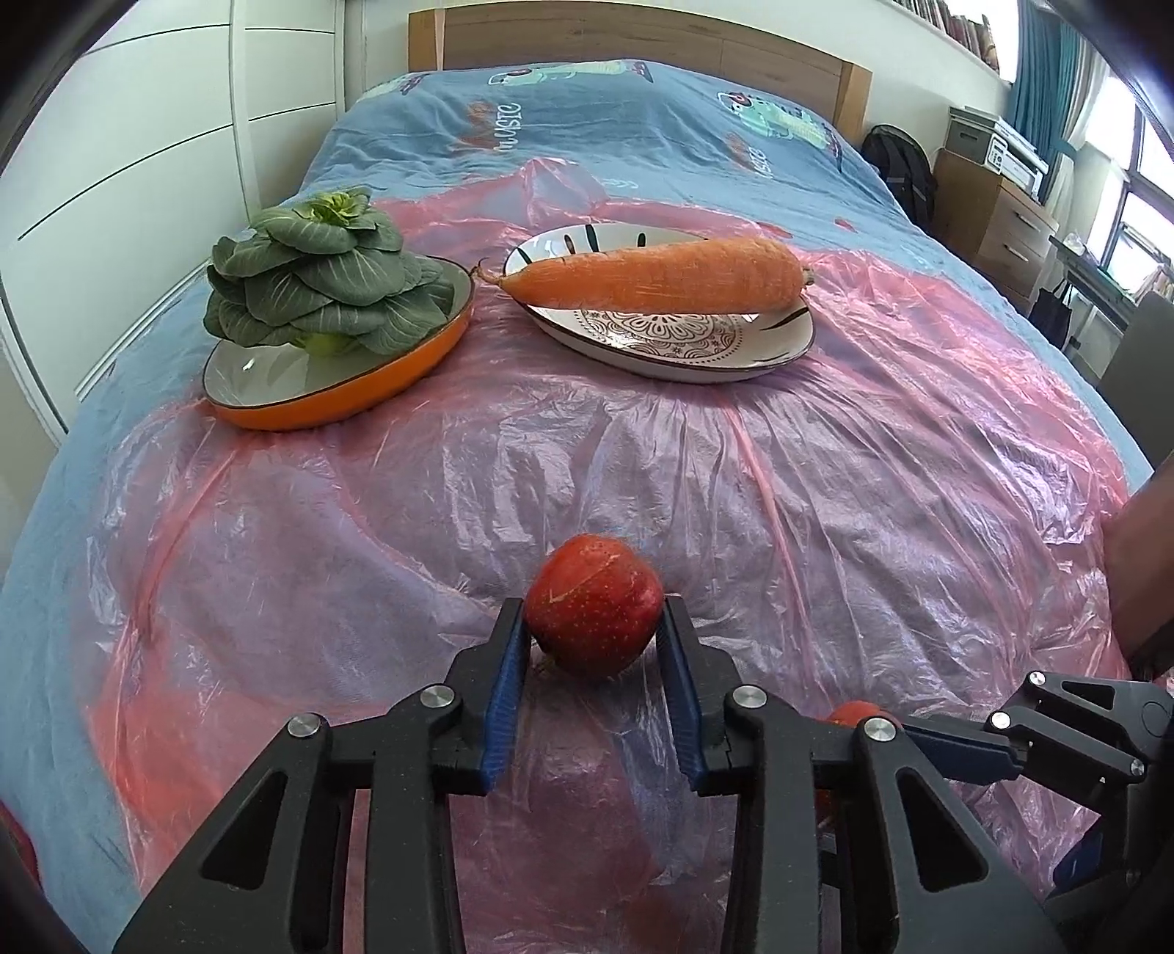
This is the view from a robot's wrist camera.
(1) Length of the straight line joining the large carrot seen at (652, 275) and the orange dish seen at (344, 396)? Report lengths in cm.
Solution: 16.0
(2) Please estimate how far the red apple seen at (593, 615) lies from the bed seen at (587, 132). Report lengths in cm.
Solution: 90.8
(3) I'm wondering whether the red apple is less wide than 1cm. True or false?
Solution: False.
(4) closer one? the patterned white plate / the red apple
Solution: red apple
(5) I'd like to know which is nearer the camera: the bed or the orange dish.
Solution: orange dish
